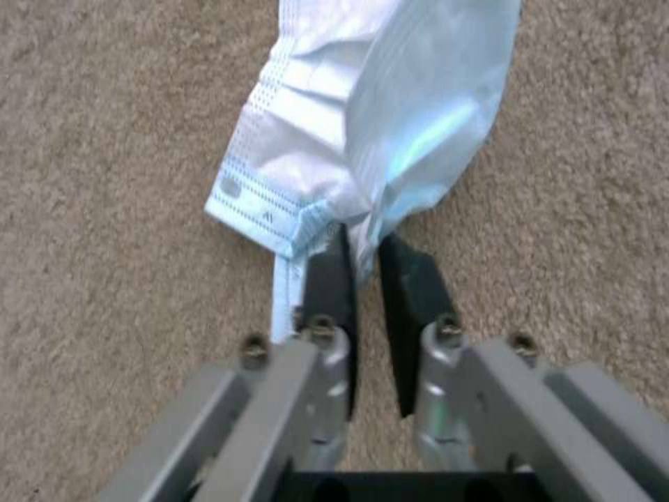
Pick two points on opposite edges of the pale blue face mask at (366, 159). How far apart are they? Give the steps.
True size ≈ 7.9 cm
Edge pixels: (241, 113), (448, 189)
Size in the image = √((448 - 241)² + (189 - 113)²) = 221 px
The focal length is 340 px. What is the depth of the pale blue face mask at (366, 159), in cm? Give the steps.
Distance = focal length · true size / size in the image = 340 · 7.9 / 221 = 12.2 cm
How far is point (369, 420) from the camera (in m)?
0.142
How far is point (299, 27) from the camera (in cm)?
12.4
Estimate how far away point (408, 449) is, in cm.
14.2
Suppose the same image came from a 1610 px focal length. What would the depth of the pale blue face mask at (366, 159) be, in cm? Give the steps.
Distance = focal length · true size / size in the image = 1610 · 7.9 / 221 = 57.6 cm
